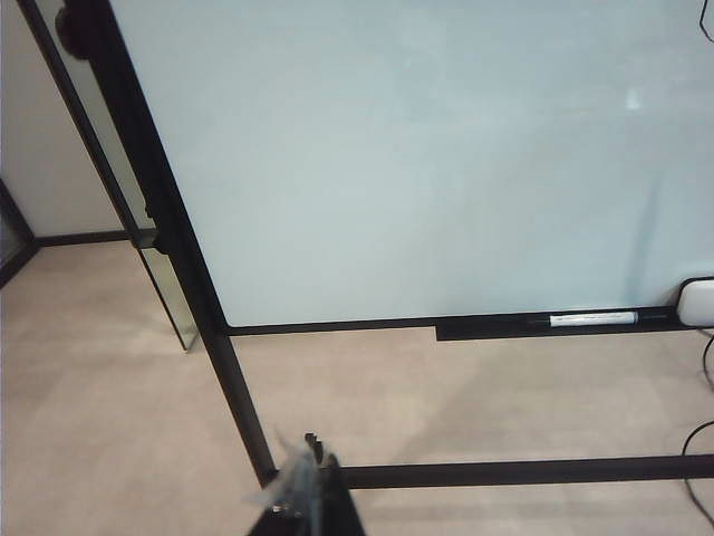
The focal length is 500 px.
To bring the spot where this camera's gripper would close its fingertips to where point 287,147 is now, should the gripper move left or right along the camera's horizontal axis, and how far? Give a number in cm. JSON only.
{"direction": "left", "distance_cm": 7.9}

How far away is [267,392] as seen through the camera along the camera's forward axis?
5.102 ft

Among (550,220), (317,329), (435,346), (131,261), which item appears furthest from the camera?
(131,261)

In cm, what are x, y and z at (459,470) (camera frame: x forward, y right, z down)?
(89.4, 16.2, 35.4)

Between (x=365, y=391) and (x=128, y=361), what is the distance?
854 mm

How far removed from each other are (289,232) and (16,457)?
138.7cm

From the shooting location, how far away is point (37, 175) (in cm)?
230.4

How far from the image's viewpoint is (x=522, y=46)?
1.599ft

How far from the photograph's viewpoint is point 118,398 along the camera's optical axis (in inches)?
63.68

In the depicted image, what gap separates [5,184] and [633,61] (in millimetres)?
2674

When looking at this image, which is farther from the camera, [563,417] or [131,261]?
[131,261]

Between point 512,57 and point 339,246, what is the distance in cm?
28.6

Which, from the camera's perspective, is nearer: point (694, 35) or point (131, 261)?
point (694, 35)

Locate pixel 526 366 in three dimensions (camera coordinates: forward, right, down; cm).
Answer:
(150.8, 47.3, 29.0)

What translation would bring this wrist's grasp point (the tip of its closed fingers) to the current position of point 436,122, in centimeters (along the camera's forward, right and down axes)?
(44.1, 8.3, -19.3)

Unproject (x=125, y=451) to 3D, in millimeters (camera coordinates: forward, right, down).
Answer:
(1441, -683, 516)

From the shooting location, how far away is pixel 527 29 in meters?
0.478

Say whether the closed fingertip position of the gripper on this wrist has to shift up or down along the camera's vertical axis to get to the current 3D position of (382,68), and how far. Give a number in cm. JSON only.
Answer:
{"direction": "up", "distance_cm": 23.8}

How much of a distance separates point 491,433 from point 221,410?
0.786 metres

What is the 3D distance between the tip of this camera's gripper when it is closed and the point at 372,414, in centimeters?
139.2

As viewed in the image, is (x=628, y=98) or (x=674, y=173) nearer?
(x=628, y=98)

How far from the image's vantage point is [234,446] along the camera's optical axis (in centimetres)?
140.7

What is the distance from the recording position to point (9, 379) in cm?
175.8

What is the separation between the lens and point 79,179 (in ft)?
7.568

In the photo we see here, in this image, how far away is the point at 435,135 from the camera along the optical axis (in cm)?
54.4

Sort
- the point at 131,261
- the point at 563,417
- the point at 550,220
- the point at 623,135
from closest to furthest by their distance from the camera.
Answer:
the point at 623,135
the point at 550,220
the point at 563,417
the point at 131,261

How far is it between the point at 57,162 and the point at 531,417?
220.5 centimetres
